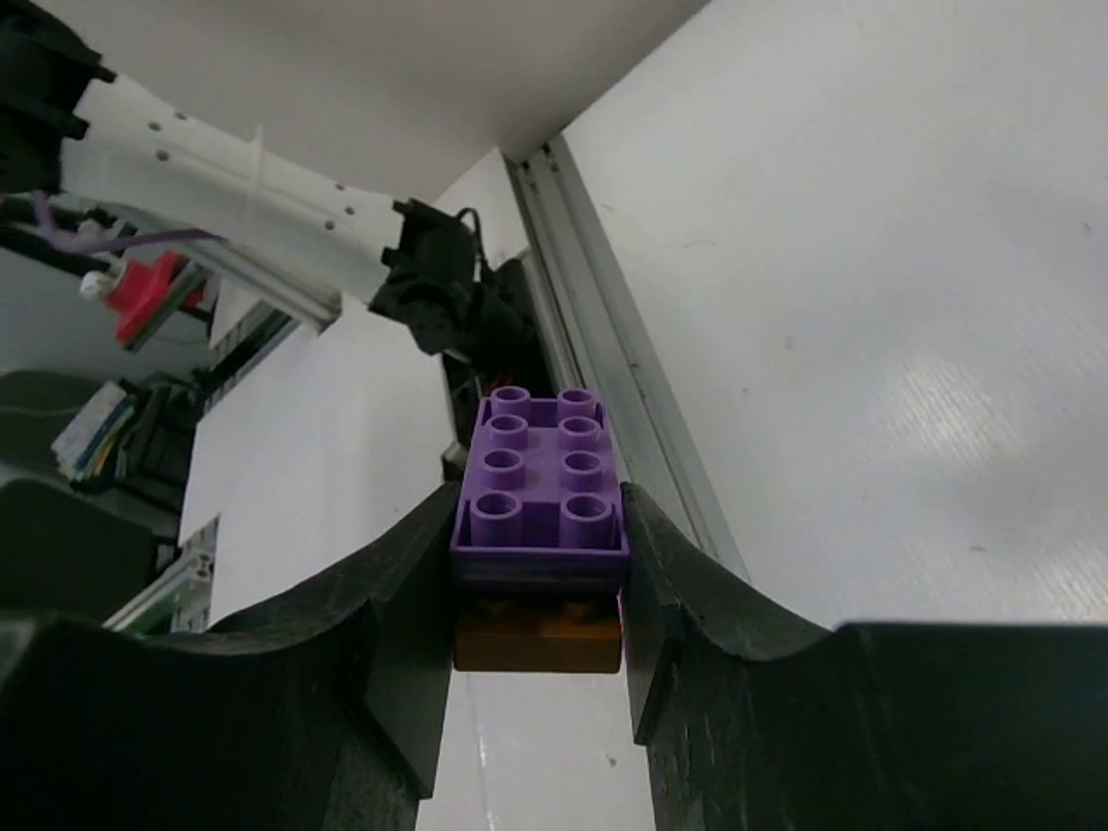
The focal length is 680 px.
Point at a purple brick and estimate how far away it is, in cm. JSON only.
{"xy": [541, 509], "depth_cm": 12.7}
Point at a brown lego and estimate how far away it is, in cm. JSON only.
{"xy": [506, 632], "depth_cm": 12.4}
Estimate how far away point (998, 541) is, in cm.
31.2
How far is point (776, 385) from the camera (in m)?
0.421
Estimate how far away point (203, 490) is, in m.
0.876
